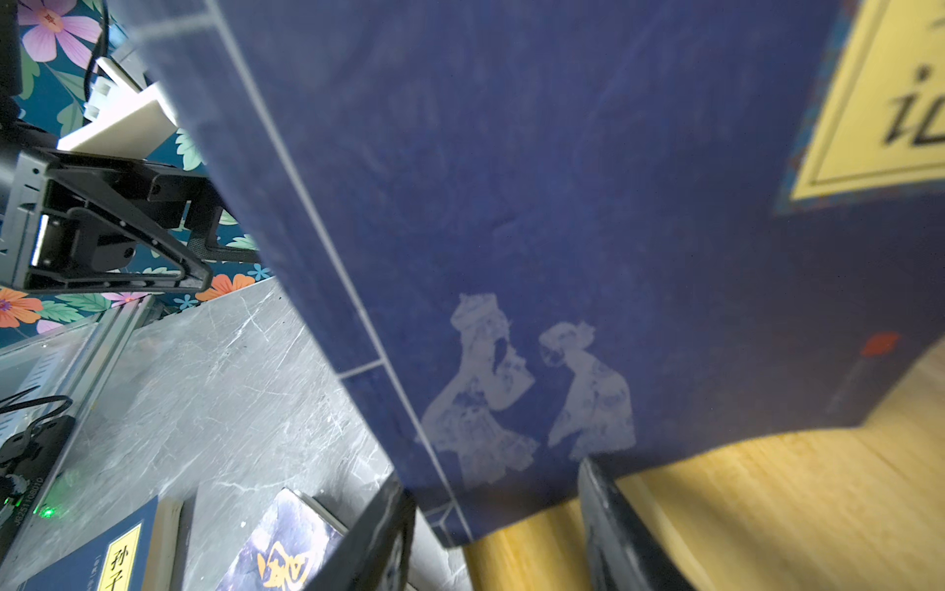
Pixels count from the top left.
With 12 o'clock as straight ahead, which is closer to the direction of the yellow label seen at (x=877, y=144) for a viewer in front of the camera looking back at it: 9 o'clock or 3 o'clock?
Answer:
9 o'clock
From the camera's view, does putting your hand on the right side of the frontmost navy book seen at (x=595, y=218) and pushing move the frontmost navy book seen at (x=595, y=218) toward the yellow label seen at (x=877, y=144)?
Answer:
no
